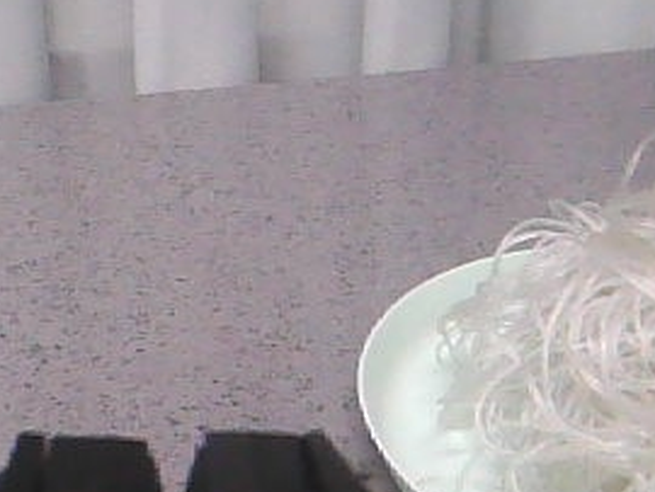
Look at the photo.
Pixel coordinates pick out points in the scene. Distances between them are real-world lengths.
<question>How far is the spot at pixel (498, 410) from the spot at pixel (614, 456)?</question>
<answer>roughly 4.4 centimetres</answer>
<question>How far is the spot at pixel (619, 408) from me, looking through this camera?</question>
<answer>About 33.5 centimetres from the camera.</answer>
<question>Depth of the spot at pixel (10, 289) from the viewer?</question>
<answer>Roughly 47.7 centimetres from the viewpoint.</answer>
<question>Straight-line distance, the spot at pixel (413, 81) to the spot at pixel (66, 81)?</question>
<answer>Straight line: 20.2 centimetres.</answer>
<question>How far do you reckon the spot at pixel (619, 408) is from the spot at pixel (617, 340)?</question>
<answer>About 1.9 centimetres.</answer>
